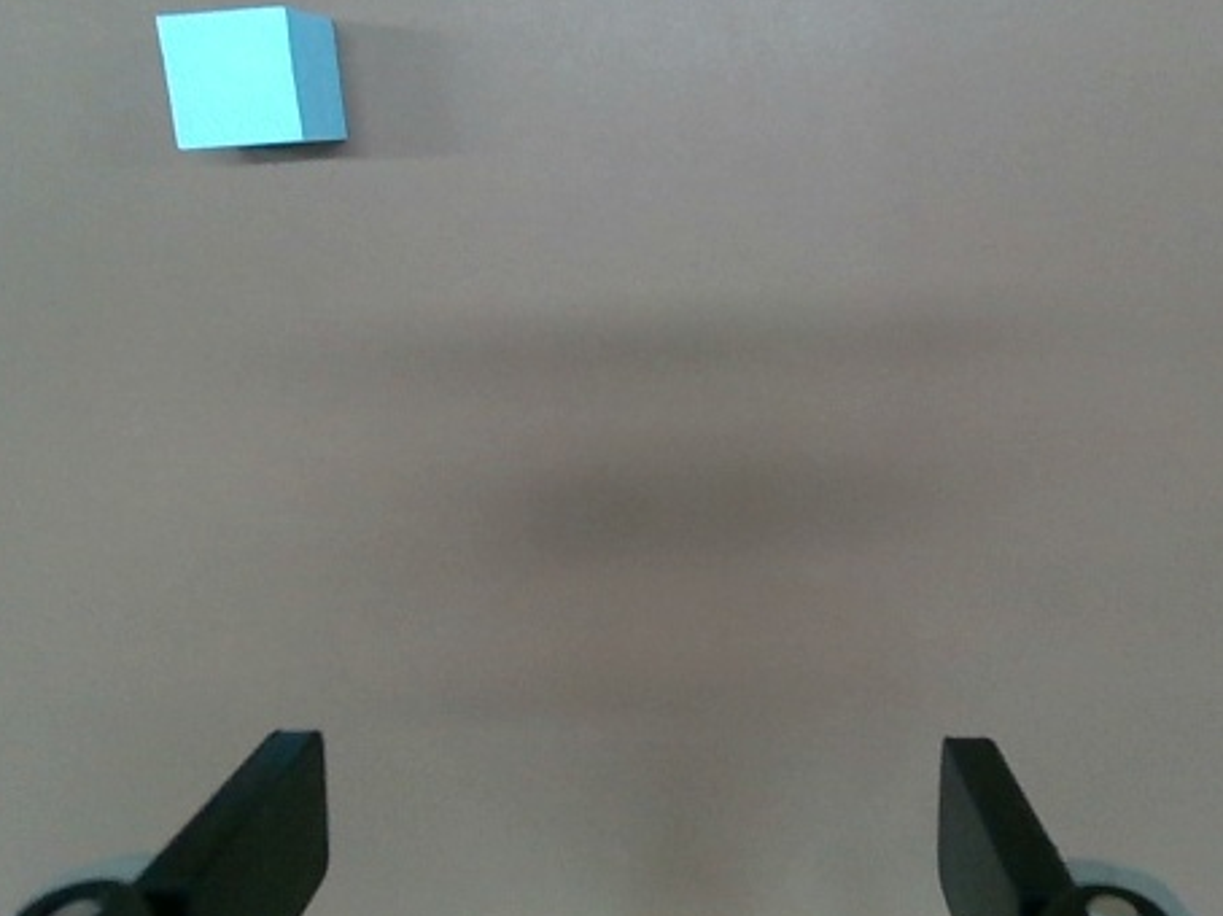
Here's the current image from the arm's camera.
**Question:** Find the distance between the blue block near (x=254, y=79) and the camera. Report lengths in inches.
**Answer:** It's roughly 18.6 in from the lens.

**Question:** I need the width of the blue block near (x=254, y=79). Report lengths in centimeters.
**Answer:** I'd put it at 7.6 cm.

